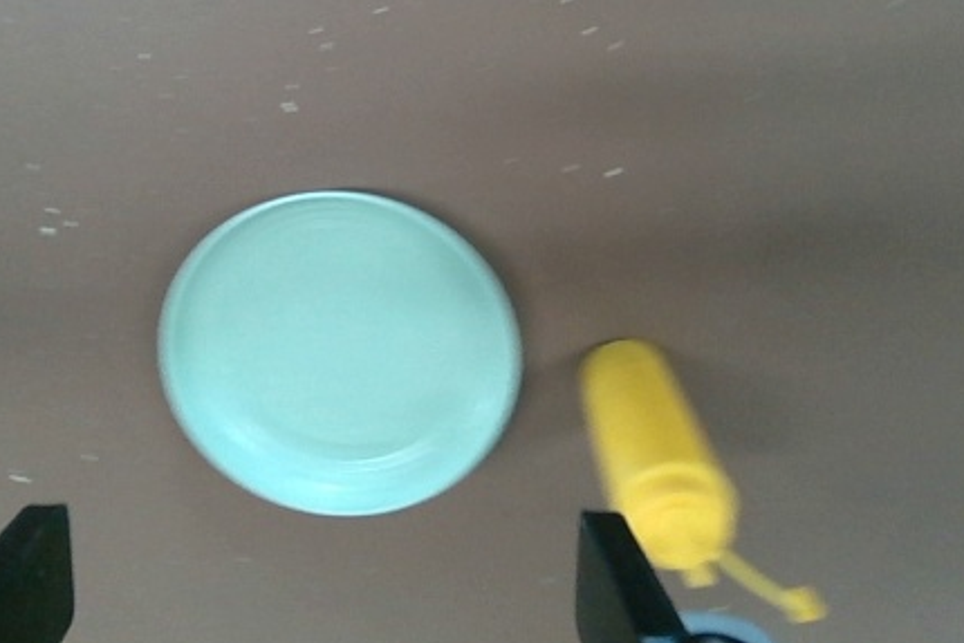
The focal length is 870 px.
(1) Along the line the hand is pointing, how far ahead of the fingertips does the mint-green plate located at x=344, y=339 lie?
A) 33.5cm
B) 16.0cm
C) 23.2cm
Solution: A
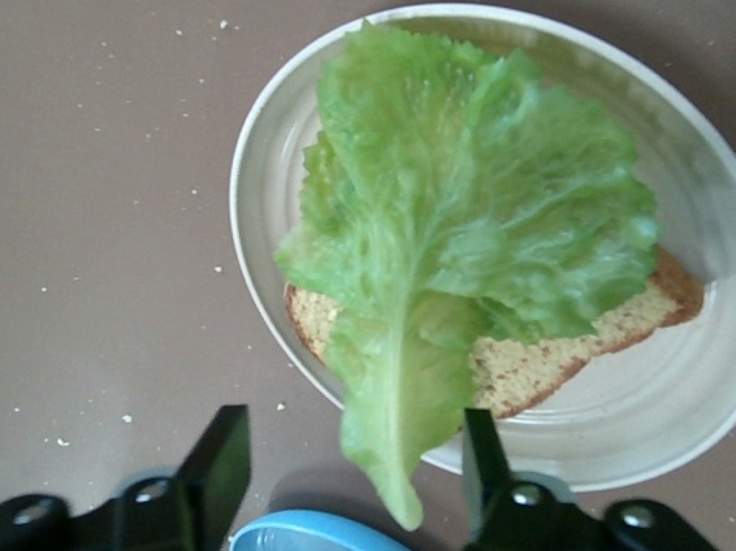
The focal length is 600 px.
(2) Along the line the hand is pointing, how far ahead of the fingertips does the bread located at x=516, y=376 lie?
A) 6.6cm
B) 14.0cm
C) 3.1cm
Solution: A
